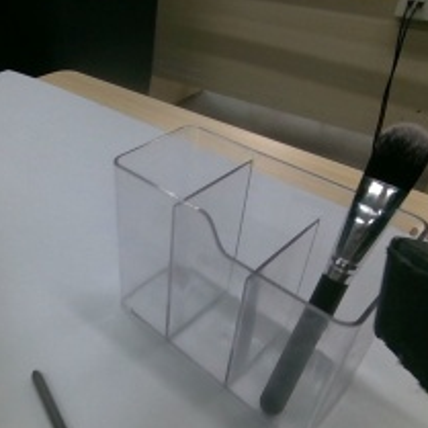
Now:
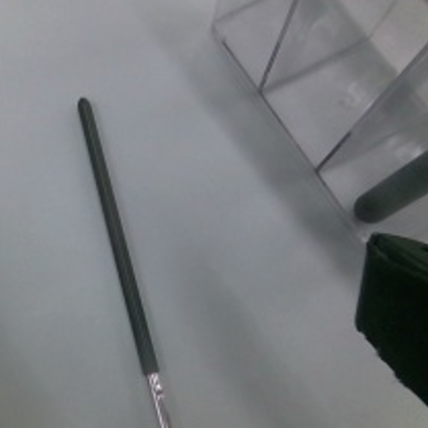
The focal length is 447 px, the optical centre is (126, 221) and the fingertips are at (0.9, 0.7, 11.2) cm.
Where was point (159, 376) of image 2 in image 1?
out of view
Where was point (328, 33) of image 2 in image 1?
[199, 292]
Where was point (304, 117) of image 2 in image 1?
[203, 350]
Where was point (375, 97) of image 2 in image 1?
[235, 322]
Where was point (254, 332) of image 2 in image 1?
out of view
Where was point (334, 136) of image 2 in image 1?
[226, 357]
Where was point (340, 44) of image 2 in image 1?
[210, 297]
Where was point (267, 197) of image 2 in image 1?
[195, 413]
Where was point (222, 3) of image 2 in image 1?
[124, 286]
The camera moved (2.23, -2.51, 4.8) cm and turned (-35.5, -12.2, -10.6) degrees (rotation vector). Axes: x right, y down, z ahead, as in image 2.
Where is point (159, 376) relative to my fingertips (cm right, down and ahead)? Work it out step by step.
Match in image 1: out of view, so can't triangulate
Depth by eye ~ 15.9 cm
Right of the camera = (x - centre x) * depth / focal length = (159 - 126) * 15.9 / 447 = 1.2 cm
Down from the camera = (y - centre y) * depth / focal length = (376 - 221) * 15.9 / 447 = 5.5 cm
Offset = (right, down, depth) - fingertips = (1.2, 5.5, 15.9) - (0.9, 0.7, 11.2) = (0.3, 4.8, 4.7) cm
Would the fingertips close on that exact spot? no
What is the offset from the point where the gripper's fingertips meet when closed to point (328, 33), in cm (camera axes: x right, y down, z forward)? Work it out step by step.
Match in image 1: (199, 292)
Lens distortion: small, but the point shifts too little to triangulate reliably
Depth by eye ~ 13.0 cm
Right of the camera = (x - centre x) * depth / focal length = (328 - 126) * 13.0 / 447 = 5.9 cm
Down from the camera = (y - centre y) * depth / focal length = (33 - 221) * 13.0 / 447 = -5.5 cm
Offset = (right, down, depth) - fingertips = (5.9, -5.5, 13.0) - (0.9, 0.7, 11.2) = (5.0, -6.2, 1.8) cm
Would the fingertips close on that exact spot? no
